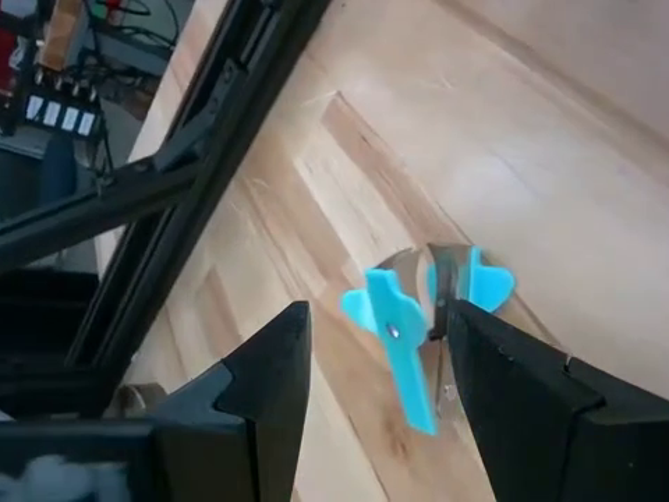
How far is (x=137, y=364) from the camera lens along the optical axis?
1.164 feet

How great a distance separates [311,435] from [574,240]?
0.13 m

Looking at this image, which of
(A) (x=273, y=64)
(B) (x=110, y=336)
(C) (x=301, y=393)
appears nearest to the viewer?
(C) (x=301, y=393)

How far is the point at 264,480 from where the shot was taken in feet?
0.22

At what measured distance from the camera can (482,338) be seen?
0.275 ft

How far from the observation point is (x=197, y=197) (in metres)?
0.28

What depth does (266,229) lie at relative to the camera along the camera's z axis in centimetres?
24.4

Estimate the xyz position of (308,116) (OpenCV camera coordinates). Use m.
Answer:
(-0.013, -0.068, 0.229)

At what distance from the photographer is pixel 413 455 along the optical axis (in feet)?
0.51

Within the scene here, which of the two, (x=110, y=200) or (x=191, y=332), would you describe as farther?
(x=191, y=332)

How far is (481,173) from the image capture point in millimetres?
150

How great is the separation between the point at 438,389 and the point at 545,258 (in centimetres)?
5.0

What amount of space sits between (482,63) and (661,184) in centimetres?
7.3

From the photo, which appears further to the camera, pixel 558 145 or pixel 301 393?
pixel 558 145

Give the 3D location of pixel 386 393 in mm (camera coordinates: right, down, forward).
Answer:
(19, 53, 168)

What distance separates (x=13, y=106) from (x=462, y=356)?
1510 mm

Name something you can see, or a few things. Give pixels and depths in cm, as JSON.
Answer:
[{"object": "small blue staple remover", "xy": [411, 332], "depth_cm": 12.4}]

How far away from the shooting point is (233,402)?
0.06m
